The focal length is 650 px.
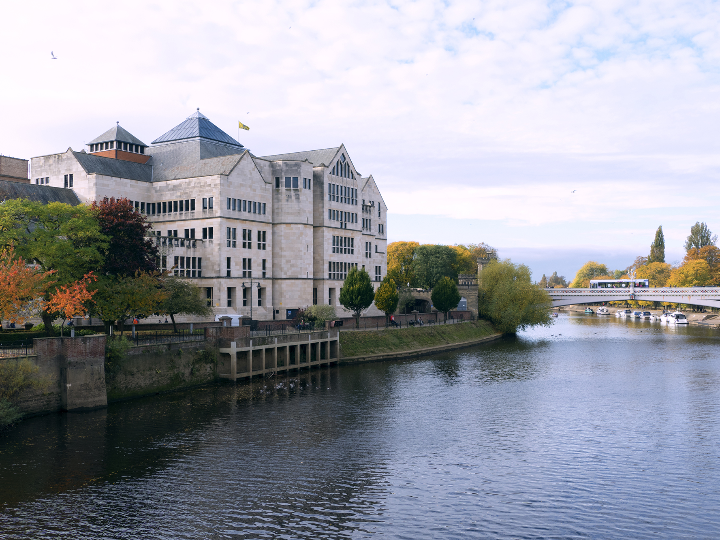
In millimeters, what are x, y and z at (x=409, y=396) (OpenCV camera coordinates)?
(4365, 11204, 57729)

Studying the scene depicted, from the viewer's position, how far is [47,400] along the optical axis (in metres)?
47.6

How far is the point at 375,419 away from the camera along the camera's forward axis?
4836 centimetres

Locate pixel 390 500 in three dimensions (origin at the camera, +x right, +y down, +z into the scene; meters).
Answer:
(1.47, 11.17, 31.69)

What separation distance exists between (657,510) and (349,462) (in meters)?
16.2

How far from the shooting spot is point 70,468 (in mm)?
35795

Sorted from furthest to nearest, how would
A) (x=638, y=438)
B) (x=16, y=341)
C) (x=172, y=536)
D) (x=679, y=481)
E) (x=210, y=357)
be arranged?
(x=210, y=357)
(x=16, y=341)
(x=638, y=438)
(x=679, y=481)
(x=172, y=536)

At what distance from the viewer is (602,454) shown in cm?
3844

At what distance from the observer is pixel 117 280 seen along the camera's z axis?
209ft

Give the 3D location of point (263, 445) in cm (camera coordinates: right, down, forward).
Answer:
(-605, 1096, 4095)

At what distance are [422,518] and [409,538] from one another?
2179 mm

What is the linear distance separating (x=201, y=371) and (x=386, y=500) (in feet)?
117

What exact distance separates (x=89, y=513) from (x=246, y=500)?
23.0ft

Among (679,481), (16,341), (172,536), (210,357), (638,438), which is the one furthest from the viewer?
(210,357)

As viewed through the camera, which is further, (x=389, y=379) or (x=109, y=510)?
(x=389, y=379)

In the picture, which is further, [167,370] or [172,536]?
[167,370]

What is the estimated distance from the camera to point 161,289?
65.8 m

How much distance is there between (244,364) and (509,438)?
3295cm

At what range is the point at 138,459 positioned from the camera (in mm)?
37788

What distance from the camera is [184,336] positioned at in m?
64.8

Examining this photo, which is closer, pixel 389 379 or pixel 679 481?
pixel 679 481

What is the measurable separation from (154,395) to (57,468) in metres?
21.2

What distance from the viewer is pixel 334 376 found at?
7073 cm
